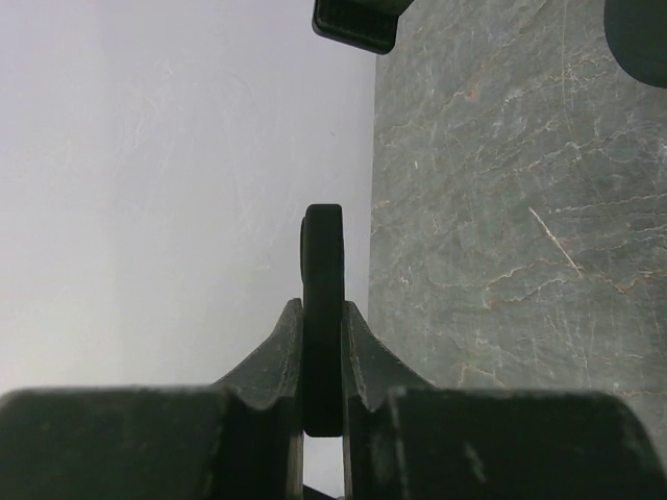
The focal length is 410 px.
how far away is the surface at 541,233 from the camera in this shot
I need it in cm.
In this image, the depth of the surface at 541,233 is roughly 30.5 centimetres.
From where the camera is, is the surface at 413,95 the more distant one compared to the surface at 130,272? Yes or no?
No.
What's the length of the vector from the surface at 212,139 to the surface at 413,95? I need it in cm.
Between the surface at 212,139 and the surface at 413,95, the distance is 32.2 centimetres.
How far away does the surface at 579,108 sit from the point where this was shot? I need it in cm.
The surface at 579,108 has a depth from the camera of 26.9 centimetres.
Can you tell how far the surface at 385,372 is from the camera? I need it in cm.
The image puts the surface at 385,372 at a depth of 8.2 centimetres.
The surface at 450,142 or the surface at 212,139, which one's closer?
Of the surface at 450,142 and the surface at 212,139, the one nearer the lens is the surface at 450,142.
